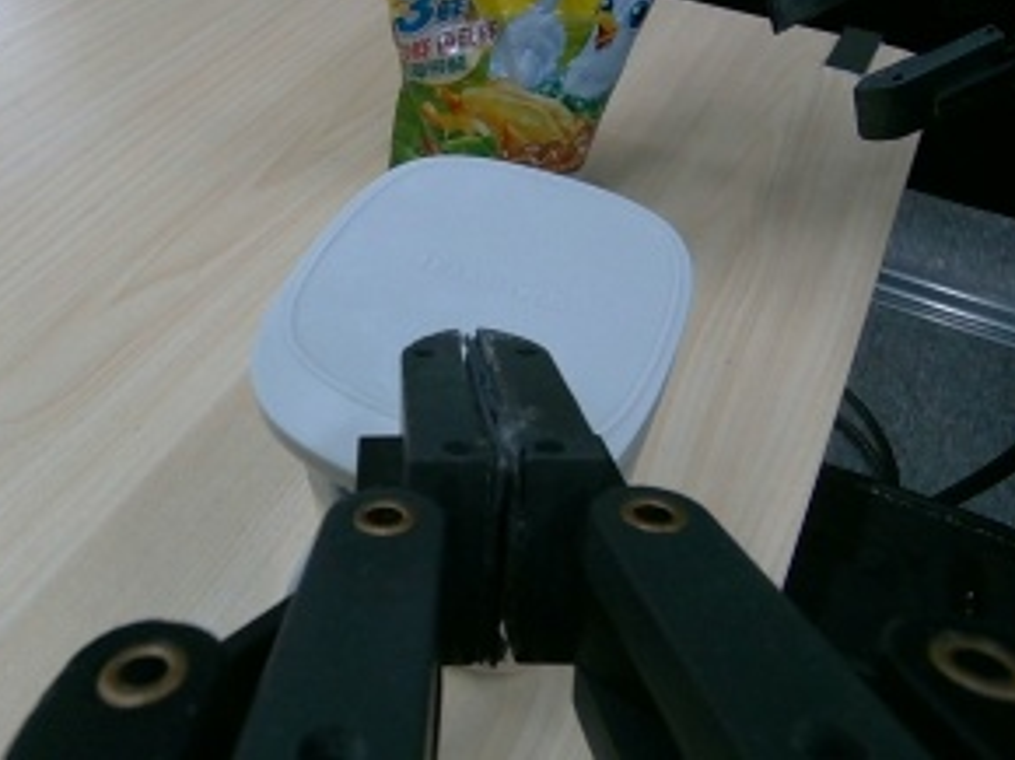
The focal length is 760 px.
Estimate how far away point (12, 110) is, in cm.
40.3
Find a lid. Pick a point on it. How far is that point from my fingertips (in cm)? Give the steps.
Where the fingertips would meet: at (474, 390), depth ≈ 11.4 cm
Lid: at (474, 243), depth ≈ 15.9 cm
Forward = object depth - fingertip depth = 15.9 - 11.4 = 4.5 cm
Right of the fingertips ≈ 0.4 cm
Down from the fingertips ≈ -2.8 cm
Distance = √(forward² + right² + down²) = √(4.5² + 0.4² + (-2.8)²) = 5.3 cm
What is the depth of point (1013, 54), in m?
0.235
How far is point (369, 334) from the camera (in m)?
0.143
